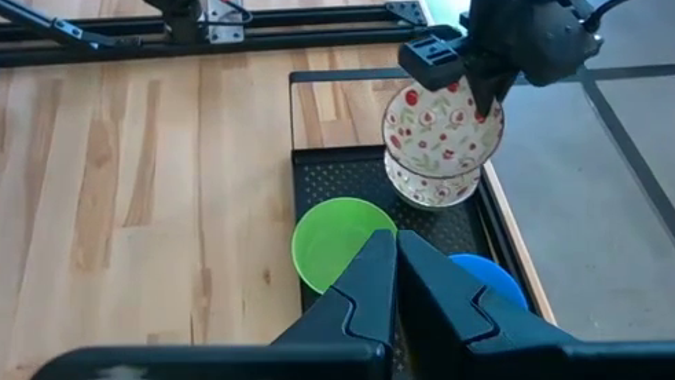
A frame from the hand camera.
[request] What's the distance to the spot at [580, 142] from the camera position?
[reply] 68.1 in
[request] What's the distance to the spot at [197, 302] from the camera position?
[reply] 19.7 in
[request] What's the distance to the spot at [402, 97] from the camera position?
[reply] 18.9 in
